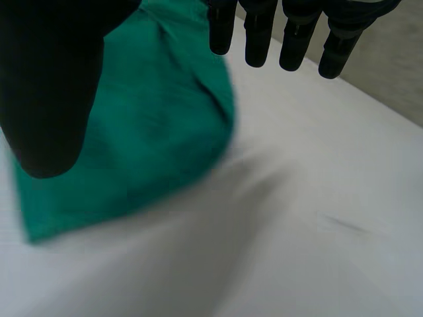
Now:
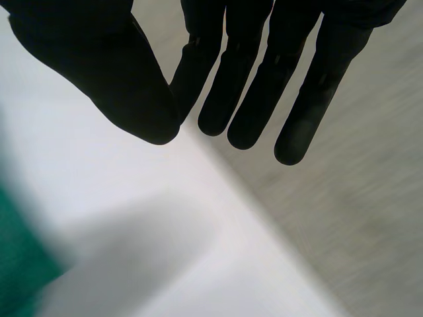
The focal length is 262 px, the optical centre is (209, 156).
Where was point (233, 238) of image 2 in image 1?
[417, 142]
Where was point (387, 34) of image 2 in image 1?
out of view
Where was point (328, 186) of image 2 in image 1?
out of view
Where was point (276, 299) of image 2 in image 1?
out of view
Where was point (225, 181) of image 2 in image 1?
[381, 104]
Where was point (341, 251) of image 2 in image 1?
out of view
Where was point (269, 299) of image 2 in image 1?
out of view
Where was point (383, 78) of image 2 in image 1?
out of view
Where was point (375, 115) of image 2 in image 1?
out of view
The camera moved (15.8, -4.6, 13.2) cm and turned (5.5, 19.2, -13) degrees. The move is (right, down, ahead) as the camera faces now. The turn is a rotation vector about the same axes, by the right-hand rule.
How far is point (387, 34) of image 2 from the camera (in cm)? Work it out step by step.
Same point in image 1: out of view, so can't triangulate
Estimated depth ≈ 43.8 cm
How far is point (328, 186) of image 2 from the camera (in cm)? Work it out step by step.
Same point in image 1: out of view, so can't triangulate
Estimated depth ≈ 49.6 cm
